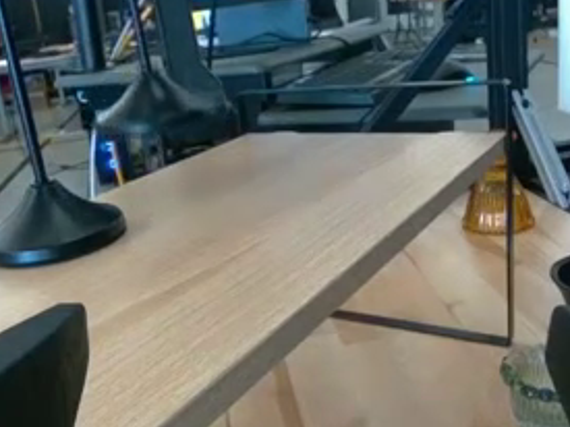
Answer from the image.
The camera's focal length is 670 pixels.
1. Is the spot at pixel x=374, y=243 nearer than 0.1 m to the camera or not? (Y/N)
N.
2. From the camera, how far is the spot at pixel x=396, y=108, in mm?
836 mm.
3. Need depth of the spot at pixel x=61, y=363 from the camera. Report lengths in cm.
9.4 cm.
